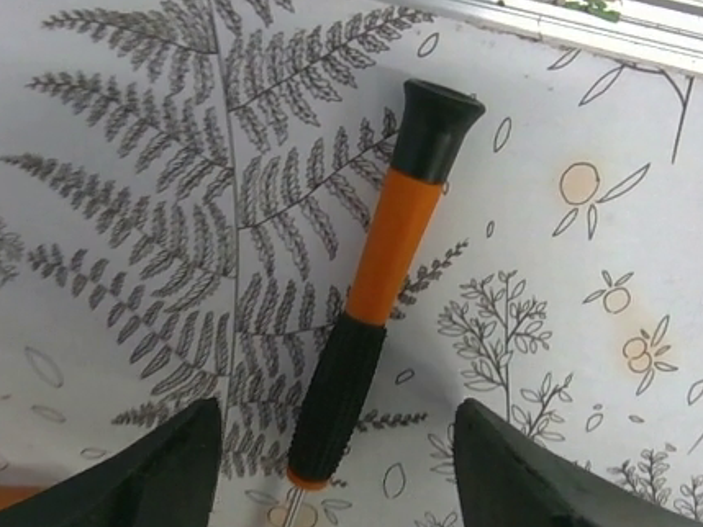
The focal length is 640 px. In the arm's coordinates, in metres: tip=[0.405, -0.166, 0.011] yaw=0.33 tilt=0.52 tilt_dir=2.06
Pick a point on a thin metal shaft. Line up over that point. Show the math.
Thin metal shaft: at (297, 491)
Spot straight below the gripper: (335, 416)
Gap right in the image: about -0.011 m
Gap up in the image: about -0.027 m
Image right, in the arm's axes = (cos(yaw), sin(yaw)) = (cos(0.33), sin(0.33)) = (0.946, 0.324)
Image up, in the arm's axes = (-sin(yaw), cos(yaw)) = (-0.324, 0.946)
Move = gap right * image right + gap up * image up = -0.011 * (0.946, 0.324) + (-0.027) * (-0.324, 0.946) = (-0.002, -0.029) m
New position = tip + move = (0.405, -0.166) + (-0.002, -0.029) = (0.403, -0.195) m
Length of the move = sqrt((-0.002)^2 + (-0.029)^2) = 0.029 m
Already lined up (within 0.02 m)? 0.029 >= 0.02, so no
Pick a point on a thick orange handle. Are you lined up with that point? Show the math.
Thick orange handle: at (407, 205)
Spot straight below the gripper: (335, 416)
Gap right in the image: about 0.015 m
Gap up in the image: about 0.050 m
Image right, in the arm's axes = (cos(yaw), sin(yaw)) = (cos(0.33), sin(0.33)) = (0.946, 0.324)
Image up, in the arm's axes = (-sin(yaw), cos(yaw)) = (-0.324, 0.946)
Move = gap right * image right + gap up * image up = 0.015 * (0.946, 0.324) + 0.050 * (-0.324, 0.946) = (-0.002, 0.052) m
New position = tip + move = (0.405, -0.166) + (-0.002, 0.052) = (0.403, -0.114) m
Length of the move = sqrt((-0.002)^2 + 0.052^2) = 0.052 m
Lined up (within 0.02 m)? 0.052 >= 0.02, so no
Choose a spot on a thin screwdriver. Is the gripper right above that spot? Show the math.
Thin screwdriver: at (439, 115)
Spot straight below the gripper: (335, 416)
Gap right in the image: about 0.020 m
Gap up in the image: about 0.066 m
Image right, in the arm's axes = (cos(yaw), sin(yaw)) = (cos(0.33), sin(0.33)) = (0.946, 0.324)
Image up, in the arm's axes = (-sin(yaw), cos(yaw)) = (-0.324, 0.946)
Move = gap right * image right + gap up * image up = 0.020 * (0.946, 0.324) + 0.066 * (-0.324, 0.946) = (-0.002, 0.069) m
New position = tip + move = (0.405, -0.166) + (-0.002, 0.069) = (0.403, -0.097) m
Length of the move = sqrt((-0.002)^2 + 0.069^2) = 0.069 m
Lined up (within 0.02 m)? 0.069 >= 0.02, so no
